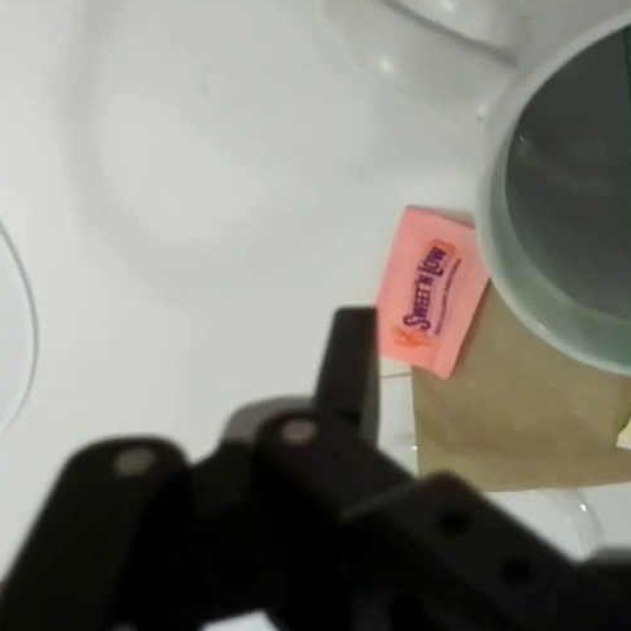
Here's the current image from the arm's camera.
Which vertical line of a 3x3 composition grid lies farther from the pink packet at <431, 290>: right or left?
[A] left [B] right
A
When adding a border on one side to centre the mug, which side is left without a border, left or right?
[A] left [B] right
A
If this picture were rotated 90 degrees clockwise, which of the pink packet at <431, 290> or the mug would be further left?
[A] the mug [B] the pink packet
B
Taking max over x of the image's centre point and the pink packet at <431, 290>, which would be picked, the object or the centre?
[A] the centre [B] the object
B
